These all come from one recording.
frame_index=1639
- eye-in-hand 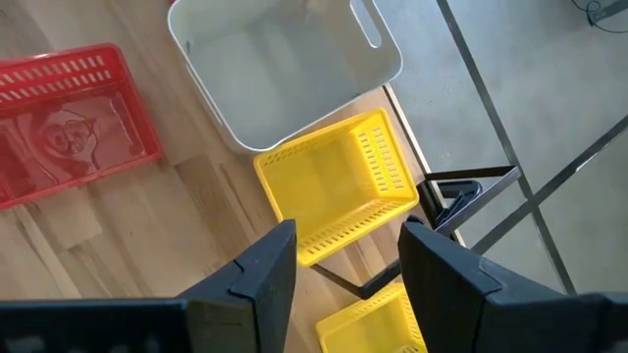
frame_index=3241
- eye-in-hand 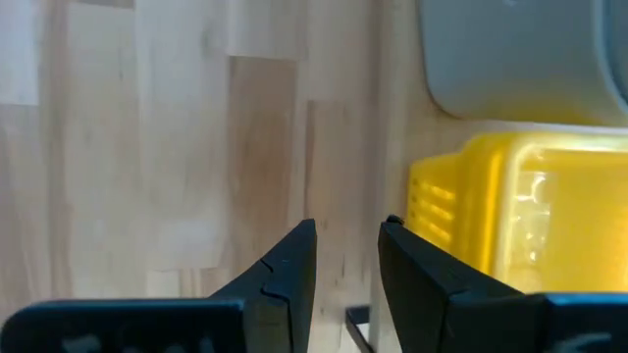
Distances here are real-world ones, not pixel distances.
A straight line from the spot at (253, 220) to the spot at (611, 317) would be 0.17 meters long.
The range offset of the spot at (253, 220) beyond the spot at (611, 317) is 0.15 meters.
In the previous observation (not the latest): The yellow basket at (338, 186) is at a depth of 0.41 meters.
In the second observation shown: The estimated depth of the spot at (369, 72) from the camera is 0.20 meters.
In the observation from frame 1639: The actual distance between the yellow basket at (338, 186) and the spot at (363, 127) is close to 0.08 meters.
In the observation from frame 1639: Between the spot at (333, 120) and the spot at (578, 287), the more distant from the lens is the spot at (578, 287).
